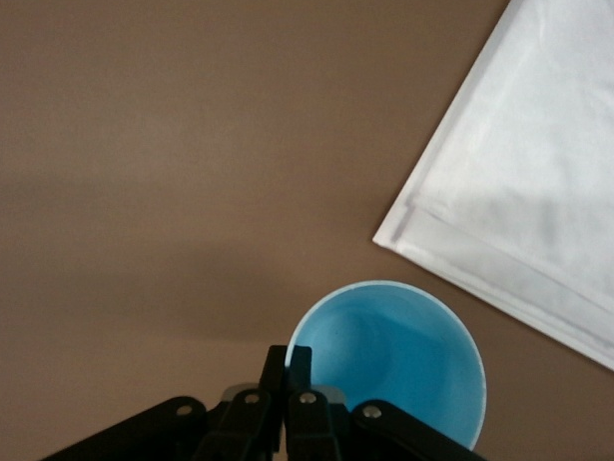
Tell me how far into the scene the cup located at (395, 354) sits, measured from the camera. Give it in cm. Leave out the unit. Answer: 21.5
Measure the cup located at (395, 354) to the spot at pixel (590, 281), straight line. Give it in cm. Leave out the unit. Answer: 20.2
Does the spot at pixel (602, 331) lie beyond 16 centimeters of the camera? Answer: yep
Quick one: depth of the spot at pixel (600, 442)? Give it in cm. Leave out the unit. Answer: 32.6
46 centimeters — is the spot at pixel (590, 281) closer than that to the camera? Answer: yep
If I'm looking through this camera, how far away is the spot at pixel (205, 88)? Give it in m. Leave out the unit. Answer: 0.299
